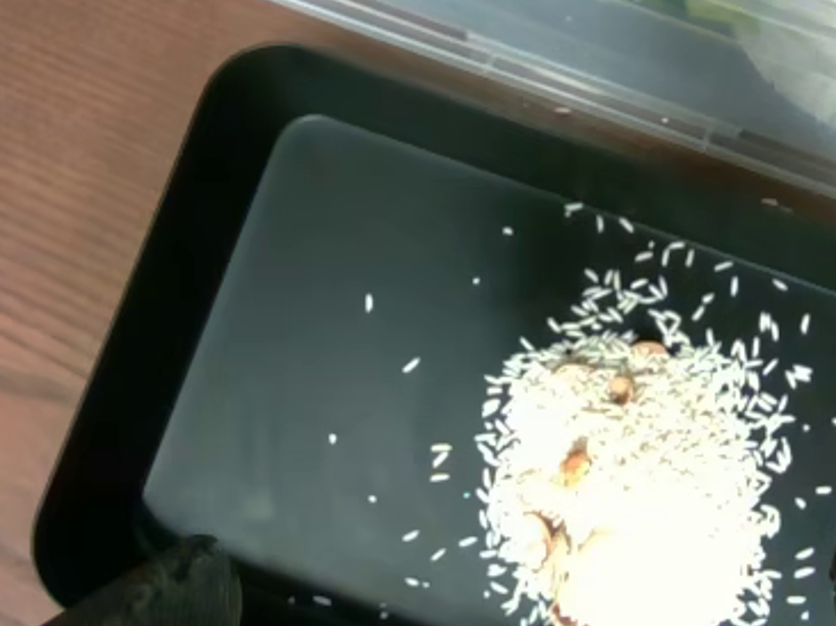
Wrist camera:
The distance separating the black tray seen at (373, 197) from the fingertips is 195 millimeters.
